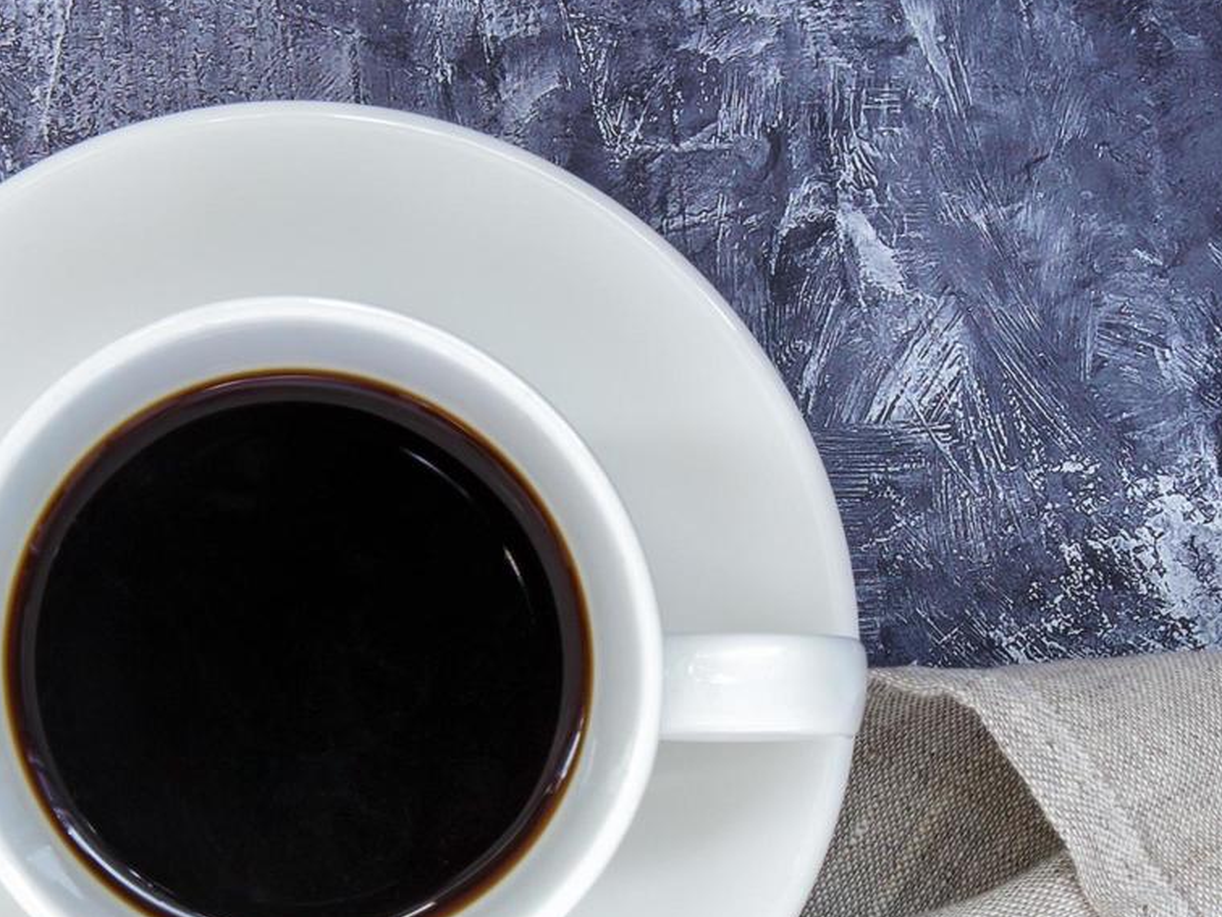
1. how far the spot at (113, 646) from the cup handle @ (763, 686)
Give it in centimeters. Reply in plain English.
The distance is about 10 centimeters.
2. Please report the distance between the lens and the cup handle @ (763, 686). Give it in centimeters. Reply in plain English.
I'd estimate 34 centimeters.
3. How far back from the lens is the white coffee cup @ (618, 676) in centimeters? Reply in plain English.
Somewhere near 36 centimeters.
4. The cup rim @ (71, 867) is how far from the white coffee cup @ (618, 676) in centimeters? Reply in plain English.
Roughly 8 centimeters.
